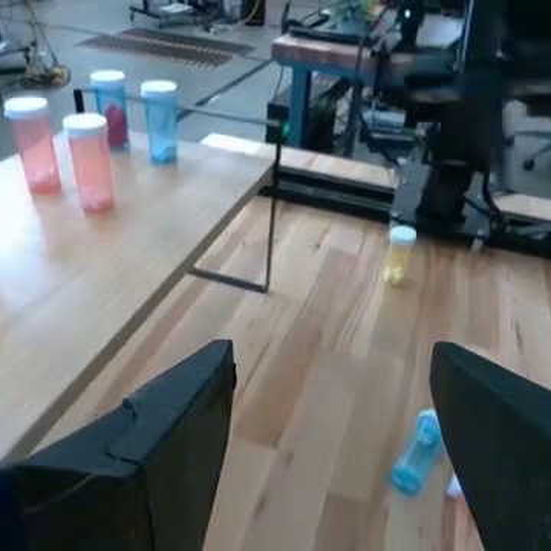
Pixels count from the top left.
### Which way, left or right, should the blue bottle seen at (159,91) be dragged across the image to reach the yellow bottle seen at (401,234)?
Right.

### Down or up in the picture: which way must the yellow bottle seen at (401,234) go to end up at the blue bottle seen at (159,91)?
Up.

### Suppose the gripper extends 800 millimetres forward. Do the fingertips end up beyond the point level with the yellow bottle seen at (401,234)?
Yes.

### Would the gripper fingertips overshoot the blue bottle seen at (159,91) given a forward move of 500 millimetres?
Yes.

